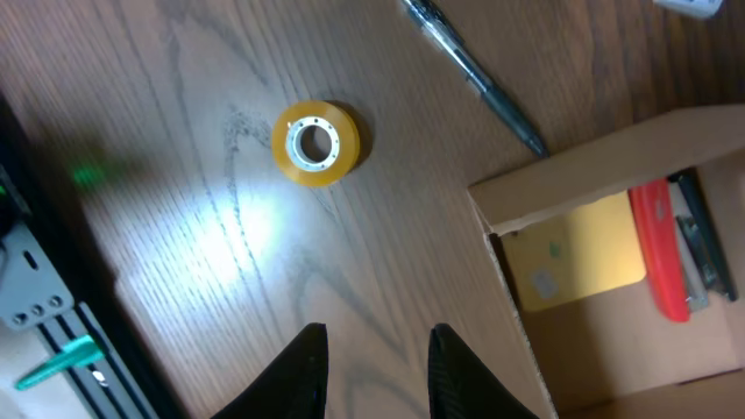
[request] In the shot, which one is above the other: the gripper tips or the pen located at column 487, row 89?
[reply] The pen located at column 487, row 89 appears above the gripper tips in the shot.
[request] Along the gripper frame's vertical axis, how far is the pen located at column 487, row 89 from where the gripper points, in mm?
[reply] Shift 36mm up.
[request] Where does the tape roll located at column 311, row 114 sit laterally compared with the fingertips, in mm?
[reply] From here, 40mm to the left.
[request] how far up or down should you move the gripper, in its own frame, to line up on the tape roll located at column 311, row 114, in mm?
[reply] Move the gripper 21mm up.
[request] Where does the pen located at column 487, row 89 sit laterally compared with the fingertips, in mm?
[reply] From here, 70mm to the right.
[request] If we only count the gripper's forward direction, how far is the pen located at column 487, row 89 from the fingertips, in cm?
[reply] That'd be 17.4cm.
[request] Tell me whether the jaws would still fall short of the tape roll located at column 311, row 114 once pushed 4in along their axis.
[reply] Yep.
